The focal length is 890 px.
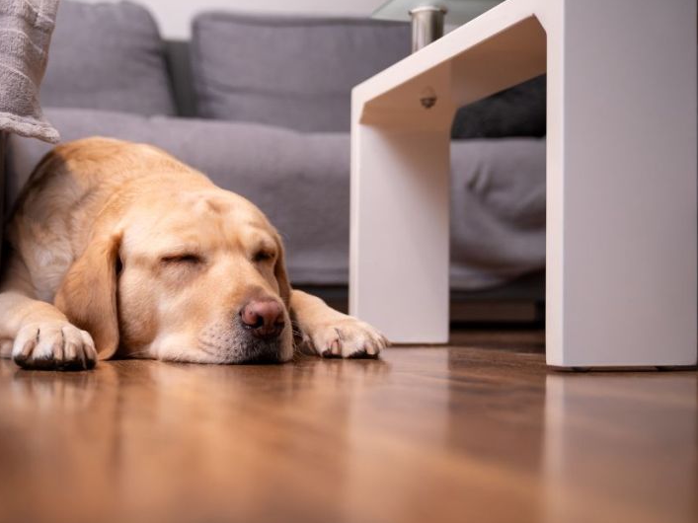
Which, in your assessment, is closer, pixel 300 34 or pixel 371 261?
pixel 371 261

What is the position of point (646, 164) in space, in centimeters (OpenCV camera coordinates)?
(52, -17, 160)

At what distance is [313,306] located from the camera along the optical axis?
2.09 metres

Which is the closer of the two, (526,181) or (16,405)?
(16,405)

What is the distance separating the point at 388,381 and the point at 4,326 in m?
0.87

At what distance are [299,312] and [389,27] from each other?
2869mm

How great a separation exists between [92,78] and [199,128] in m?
1.10

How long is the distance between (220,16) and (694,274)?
3313mm

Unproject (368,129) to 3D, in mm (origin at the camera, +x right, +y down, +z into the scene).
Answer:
(54, -368, 2502)

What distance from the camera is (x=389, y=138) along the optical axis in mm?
2512

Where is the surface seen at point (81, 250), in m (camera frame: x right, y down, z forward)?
(-0.61, -0.03, 2.01)

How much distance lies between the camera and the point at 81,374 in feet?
4.76

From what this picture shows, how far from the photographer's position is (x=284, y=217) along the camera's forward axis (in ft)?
10.1

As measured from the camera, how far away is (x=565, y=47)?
156cm

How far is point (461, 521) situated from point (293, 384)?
0.80 m

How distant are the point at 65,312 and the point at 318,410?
930 mm

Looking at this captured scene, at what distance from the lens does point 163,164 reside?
89.9 inches

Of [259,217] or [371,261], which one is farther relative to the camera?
[371,261]

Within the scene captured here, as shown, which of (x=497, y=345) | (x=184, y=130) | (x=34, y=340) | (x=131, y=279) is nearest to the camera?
(x=34, y=340)

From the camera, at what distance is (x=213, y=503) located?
0.58 m

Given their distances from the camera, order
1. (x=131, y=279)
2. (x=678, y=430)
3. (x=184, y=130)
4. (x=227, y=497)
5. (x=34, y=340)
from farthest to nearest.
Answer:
(x=184, y=130) > (x=131, y=279) > (x=34, y=340) > (x=678, y=430) > (x=227, y=497)

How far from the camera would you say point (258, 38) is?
4.40m

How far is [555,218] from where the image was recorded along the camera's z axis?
1.57 metres
